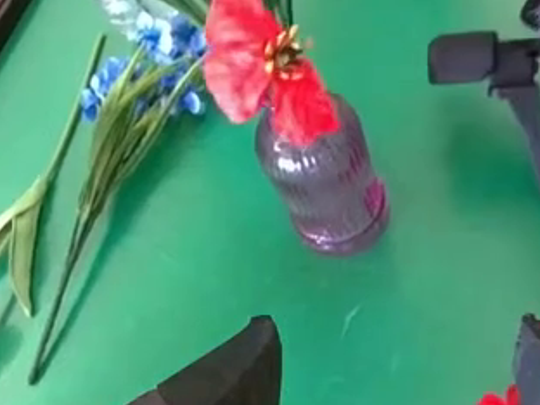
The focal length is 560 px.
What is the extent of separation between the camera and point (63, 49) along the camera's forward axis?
58.6cm

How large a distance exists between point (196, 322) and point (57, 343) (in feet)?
0.334

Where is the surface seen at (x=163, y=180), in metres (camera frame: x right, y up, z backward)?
(-0.080, 0.016, -0.449)

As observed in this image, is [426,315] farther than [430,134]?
No

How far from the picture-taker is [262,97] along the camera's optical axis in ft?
0.420

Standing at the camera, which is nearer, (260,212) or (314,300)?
(314,300)

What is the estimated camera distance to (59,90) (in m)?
0.552

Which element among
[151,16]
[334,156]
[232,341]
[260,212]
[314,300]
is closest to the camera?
[232,341]

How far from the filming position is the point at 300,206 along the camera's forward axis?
32.9cm

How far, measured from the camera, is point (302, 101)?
0.411 feet

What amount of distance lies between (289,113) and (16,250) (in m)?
0.375

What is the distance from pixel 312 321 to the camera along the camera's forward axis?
0.346 meters

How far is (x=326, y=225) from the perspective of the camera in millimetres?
338

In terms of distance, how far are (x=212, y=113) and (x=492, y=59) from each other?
23.8 cm

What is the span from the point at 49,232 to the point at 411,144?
11.17 inches

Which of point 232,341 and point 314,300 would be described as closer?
point 232,341

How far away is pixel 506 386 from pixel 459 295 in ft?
0.197

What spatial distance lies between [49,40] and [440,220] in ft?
1.456

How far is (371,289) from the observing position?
0.344 meters

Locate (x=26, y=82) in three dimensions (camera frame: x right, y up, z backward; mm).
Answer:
(-226, 112, -576)

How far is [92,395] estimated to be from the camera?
37.0 centimetres

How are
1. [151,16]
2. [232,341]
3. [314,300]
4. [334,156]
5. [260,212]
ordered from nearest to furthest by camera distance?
[232,341] < [334,156] < [314,300] < [260,212] < [151,16]

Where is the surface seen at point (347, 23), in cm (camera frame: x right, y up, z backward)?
(6.7, 15.1, -48.1)
